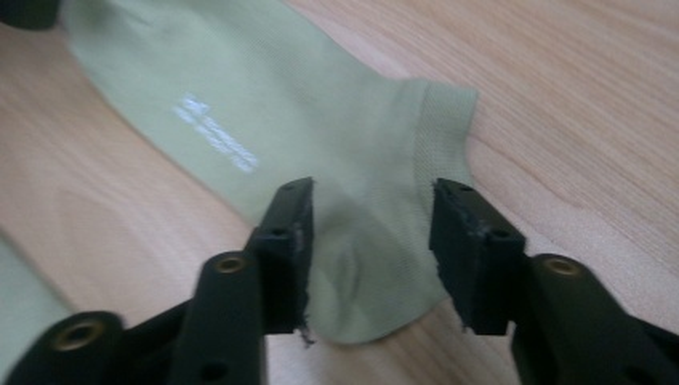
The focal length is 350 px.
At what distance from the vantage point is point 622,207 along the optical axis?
12.4cm

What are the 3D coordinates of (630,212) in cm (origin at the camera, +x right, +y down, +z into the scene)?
(10.4, 0.7, 12.3)

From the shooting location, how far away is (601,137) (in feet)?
0.43

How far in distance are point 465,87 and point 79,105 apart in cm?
16.3

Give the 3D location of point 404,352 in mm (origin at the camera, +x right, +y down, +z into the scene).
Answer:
(22, 53, 116)

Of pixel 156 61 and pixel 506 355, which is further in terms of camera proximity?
pixel 156 61

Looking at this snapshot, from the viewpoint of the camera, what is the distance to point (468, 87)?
0.457ft

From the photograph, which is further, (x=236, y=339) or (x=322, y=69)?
(x=322, y=69)

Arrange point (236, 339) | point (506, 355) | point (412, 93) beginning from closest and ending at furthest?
point (236, 339), point (506, 355), point (412, 93)

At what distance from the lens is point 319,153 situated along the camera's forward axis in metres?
0.14

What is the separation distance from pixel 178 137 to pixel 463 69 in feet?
0.39

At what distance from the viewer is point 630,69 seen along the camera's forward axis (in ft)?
0.45

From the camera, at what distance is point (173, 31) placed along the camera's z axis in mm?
155

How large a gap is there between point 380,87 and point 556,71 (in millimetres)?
71

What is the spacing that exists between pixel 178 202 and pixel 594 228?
0.15 metres

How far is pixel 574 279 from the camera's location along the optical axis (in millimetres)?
64

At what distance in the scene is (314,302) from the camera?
12.1 centimetres

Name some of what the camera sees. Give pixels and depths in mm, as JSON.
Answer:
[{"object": "sock", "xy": [241, 97], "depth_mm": 145}]
